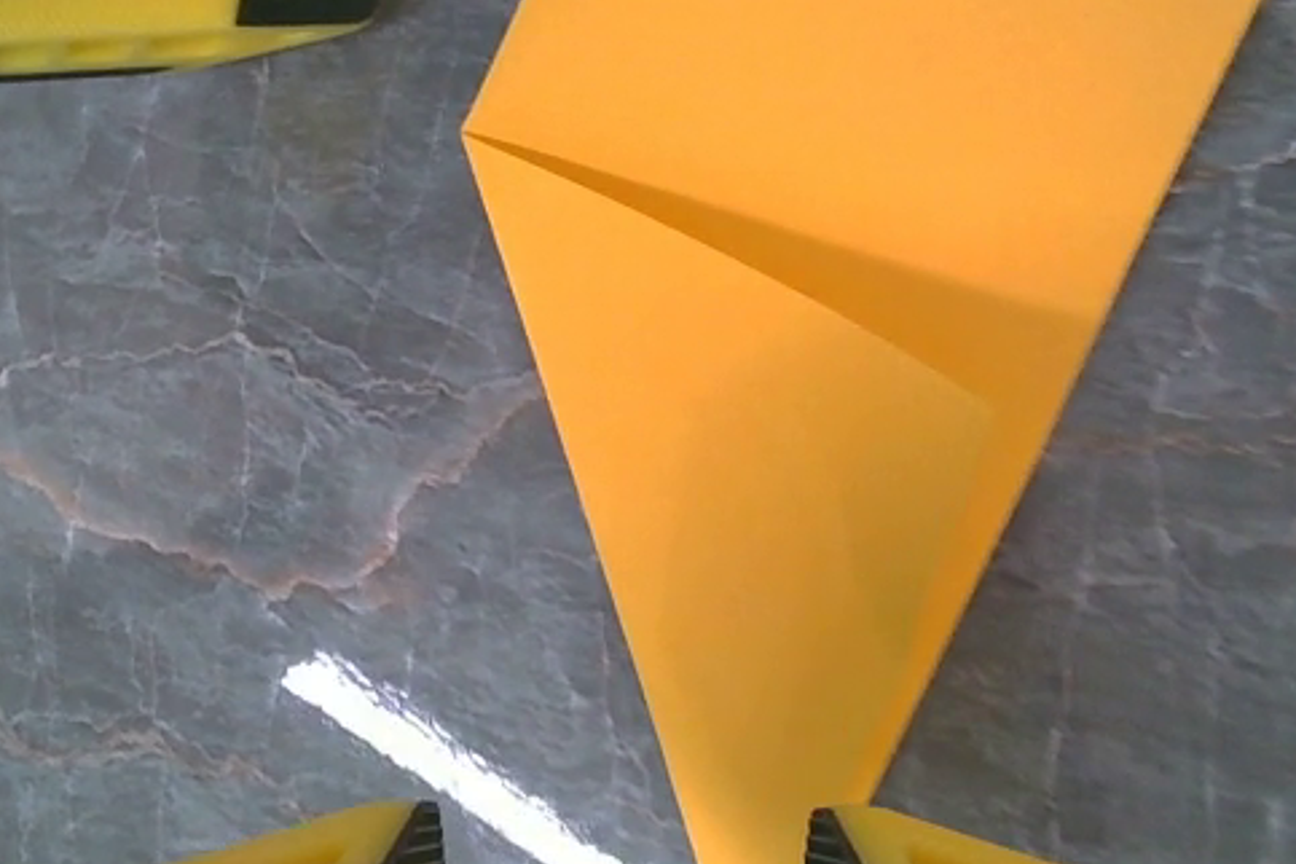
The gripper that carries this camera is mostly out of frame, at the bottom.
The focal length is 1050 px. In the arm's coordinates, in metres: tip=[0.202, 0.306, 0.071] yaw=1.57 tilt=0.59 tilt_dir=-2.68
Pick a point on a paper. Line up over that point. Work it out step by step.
Paper: pixel (846, 95)
Where the gripper would land: (737, 736)
Gap right in the picture ≈ 0.016 m
Gap up in the picture ≈ 0.090 m
Picture right, in the arm's axes = (cos(yaw), sin(yaw)) = (cos(1.57), sin(1.57)) = (0.001, 1.000)
Picture up, in the arm's axes = (-sin(yaw), cos(yaw)) = (-1.000, 0.001)
Move = gap right × picture right + gap up × picture up = 0.016 × (0.001, 1.000) + 0.090 × (-1.000, 0.001) = (-0.090, 0.016) m
Goal = tip + move = (0.202, 0.306) + (-0.090, 0.016) = (0.112, 0.322) m
Length of the move = √((-0.090)² + 0.016²) = 0.091 m
Lined up before moving (within 0.02 m)? 0.091 ≥ 0.02, so no
